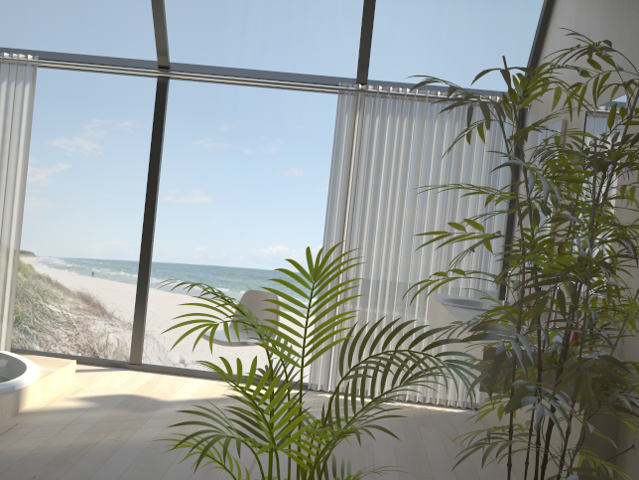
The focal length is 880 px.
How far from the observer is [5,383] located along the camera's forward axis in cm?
458

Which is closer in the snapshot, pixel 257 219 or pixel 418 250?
pixel 418 250

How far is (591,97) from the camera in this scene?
169 inches

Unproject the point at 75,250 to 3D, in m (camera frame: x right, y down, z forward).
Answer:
(-4.41, 0.20, 15.72)

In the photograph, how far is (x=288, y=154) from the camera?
1630 centimetres

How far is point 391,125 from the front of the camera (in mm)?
5900

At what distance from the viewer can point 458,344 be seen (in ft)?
13.6

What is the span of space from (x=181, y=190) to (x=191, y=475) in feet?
41.3

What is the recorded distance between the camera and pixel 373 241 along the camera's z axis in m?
5.88

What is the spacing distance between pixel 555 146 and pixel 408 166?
139 inches

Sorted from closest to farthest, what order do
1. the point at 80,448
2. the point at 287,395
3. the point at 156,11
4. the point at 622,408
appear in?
the point at 622,408 < the point at 287,395 < the point at 80,448 < the point at 156,11

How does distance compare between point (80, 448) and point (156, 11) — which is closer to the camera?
point (80, 448)

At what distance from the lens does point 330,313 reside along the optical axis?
596 cm

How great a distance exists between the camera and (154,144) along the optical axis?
19.9 ft

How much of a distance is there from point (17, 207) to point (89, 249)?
10.0 metres

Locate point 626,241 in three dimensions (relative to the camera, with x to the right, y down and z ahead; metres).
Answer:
(0.76, 0.00, 2.23)

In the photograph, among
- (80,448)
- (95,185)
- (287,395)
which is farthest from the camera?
(95,185)

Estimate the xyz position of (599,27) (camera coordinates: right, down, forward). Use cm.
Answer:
(134, -102, 427)

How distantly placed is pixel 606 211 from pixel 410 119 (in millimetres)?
3755

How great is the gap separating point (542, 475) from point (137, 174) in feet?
46.9

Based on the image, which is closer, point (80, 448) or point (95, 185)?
point (80, 448)

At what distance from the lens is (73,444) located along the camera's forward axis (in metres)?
4.16

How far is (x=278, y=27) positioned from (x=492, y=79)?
4015mm
